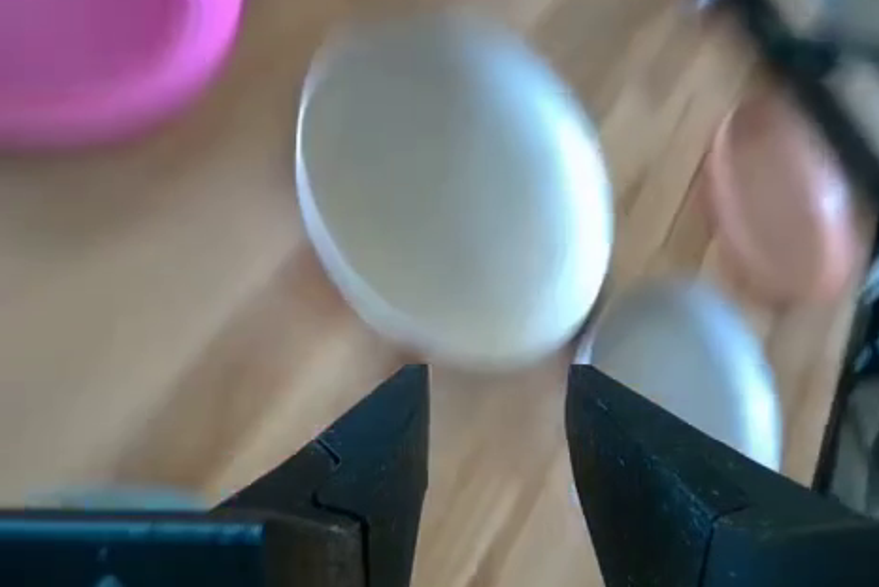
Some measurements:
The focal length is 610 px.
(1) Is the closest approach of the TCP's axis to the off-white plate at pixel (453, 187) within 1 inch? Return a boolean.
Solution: True
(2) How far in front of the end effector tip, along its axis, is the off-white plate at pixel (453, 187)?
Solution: Roughly 10.1 inches
